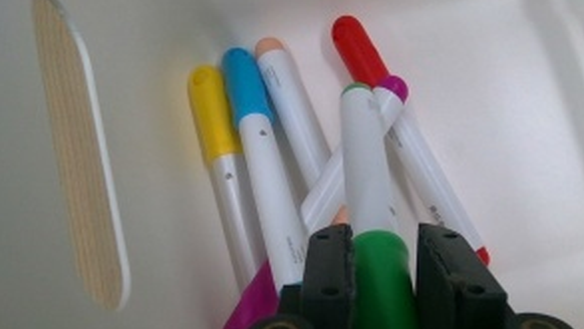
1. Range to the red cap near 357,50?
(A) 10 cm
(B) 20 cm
B
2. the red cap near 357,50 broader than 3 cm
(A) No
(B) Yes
A
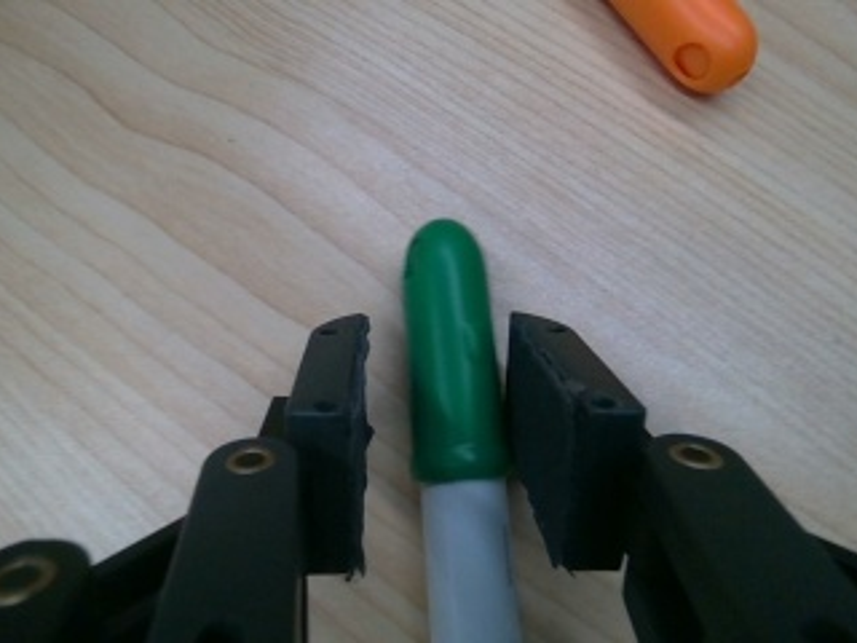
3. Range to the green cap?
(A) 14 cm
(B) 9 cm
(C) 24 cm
B
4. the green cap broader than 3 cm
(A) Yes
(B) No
B
